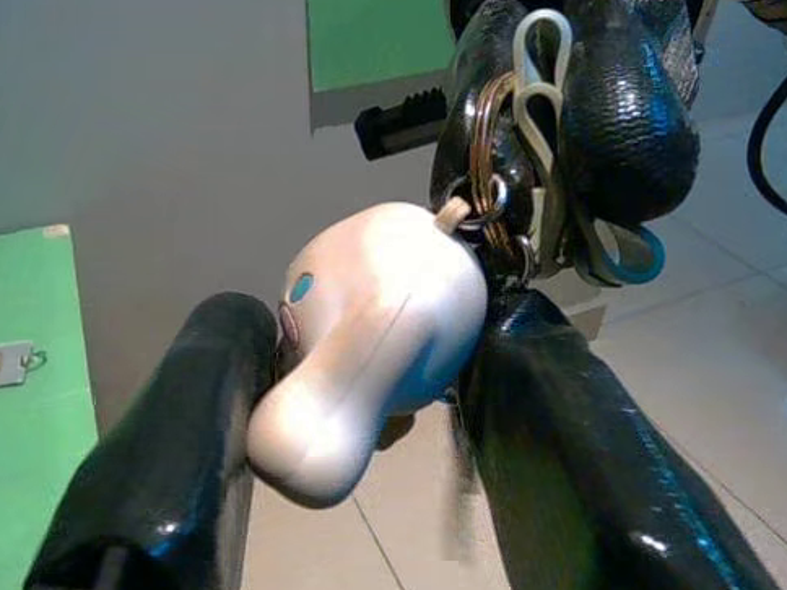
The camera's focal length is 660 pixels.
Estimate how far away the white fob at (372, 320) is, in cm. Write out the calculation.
Physical span ≈ 3.7 cm
Edge pixels: (248, 456), (451, 236)
Span in the image = √((451 − 248)² + (456 − 236)²) = 299 px
Depth = focal length × physical span ÷ span in the image = 660 × 3.7 ÷ 299 = 8.2 cm
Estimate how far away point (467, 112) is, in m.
0.096
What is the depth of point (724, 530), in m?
0.061
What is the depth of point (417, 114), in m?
0.180
